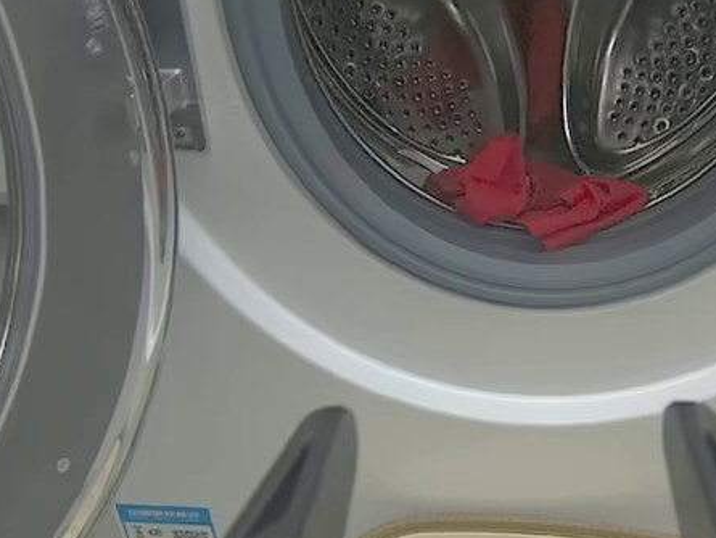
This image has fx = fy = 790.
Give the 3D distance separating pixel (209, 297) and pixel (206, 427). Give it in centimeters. 9.6
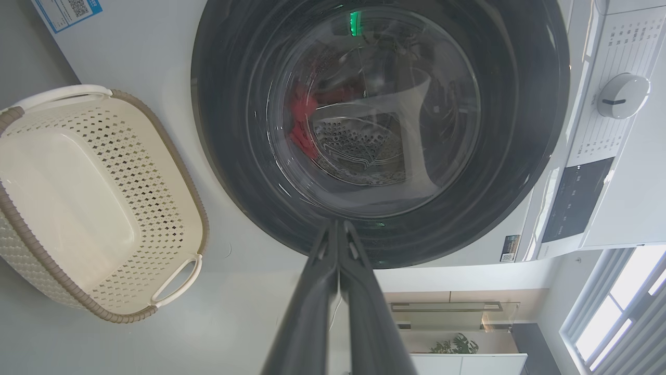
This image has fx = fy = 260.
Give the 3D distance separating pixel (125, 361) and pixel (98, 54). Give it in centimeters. 49.8
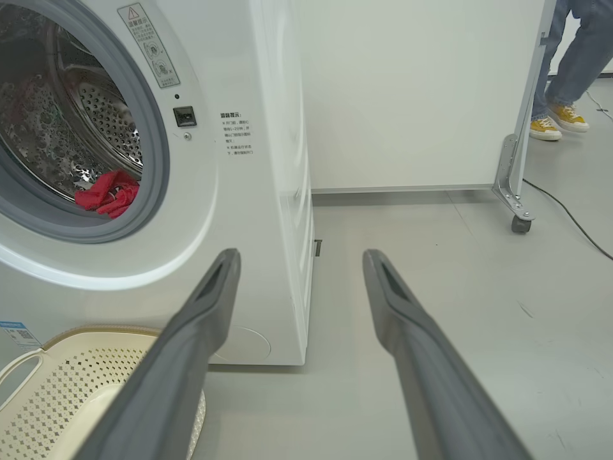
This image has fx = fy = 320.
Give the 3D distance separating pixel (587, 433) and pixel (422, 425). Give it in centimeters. 61.7
